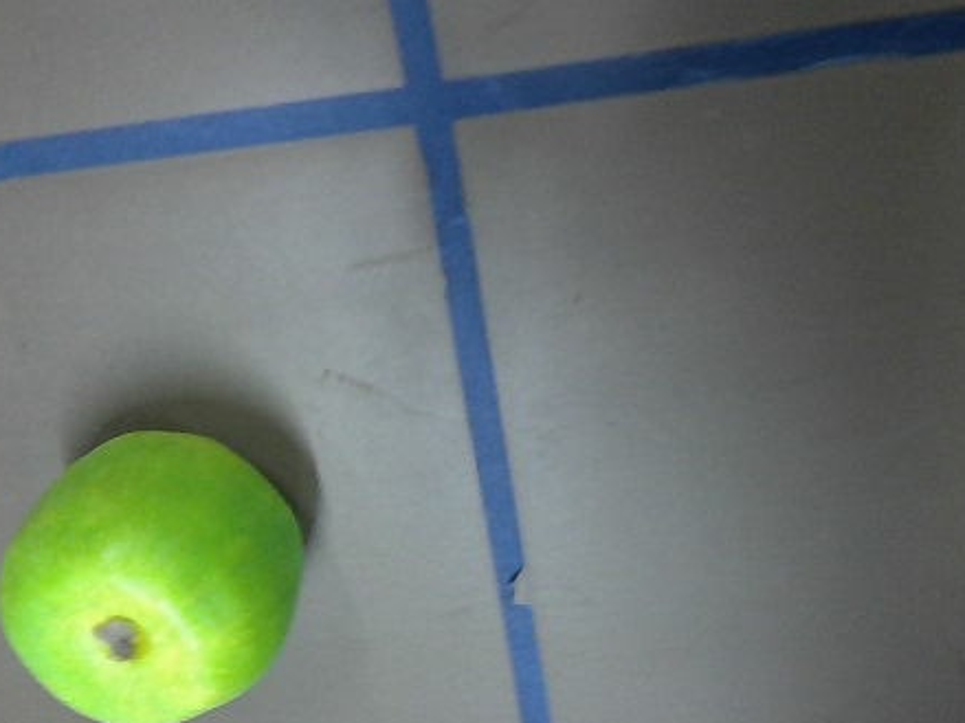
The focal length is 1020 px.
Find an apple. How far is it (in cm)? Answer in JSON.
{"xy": [150, 570], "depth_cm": 25.3}
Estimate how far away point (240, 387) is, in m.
0.301
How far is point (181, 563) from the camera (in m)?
0.256
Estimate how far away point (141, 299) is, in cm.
29.1
